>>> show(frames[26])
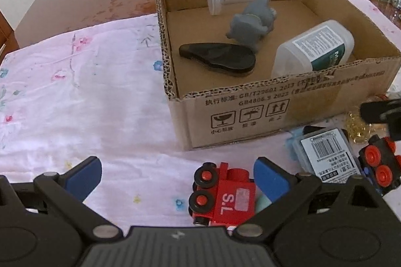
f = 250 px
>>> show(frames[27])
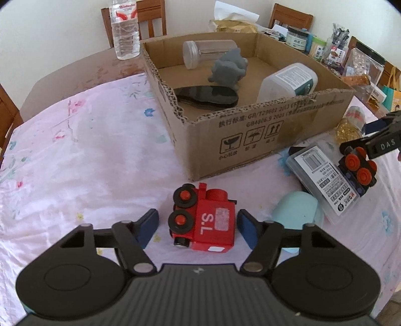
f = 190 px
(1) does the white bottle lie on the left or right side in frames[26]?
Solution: right
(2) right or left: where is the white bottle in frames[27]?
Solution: left
